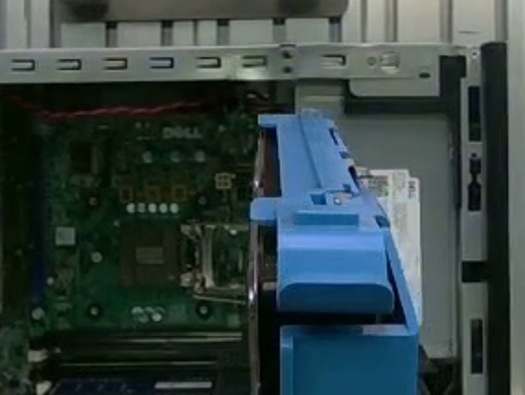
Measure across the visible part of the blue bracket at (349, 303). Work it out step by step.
Physical size ≈ 2.1 cm
Edge pixels: (279, 311), (409, 298)
Size in pixels = sqrt((409 - 279)^2 + (311 - 298)^2) = 131 px
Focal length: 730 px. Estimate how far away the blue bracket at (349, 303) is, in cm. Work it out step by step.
Distance = focal length * physical size / size in pixels = 730 * 2.1 / 131 = 11.7 cm
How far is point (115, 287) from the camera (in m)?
0.497
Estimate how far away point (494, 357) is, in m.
0.349
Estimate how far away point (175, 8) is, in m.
0.514
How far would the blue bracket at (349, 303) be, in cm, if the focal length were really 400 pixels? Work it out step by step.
Distance = focal length * physical size / size in pixels = 400 * 2.1 / 131 = 6.4 cm
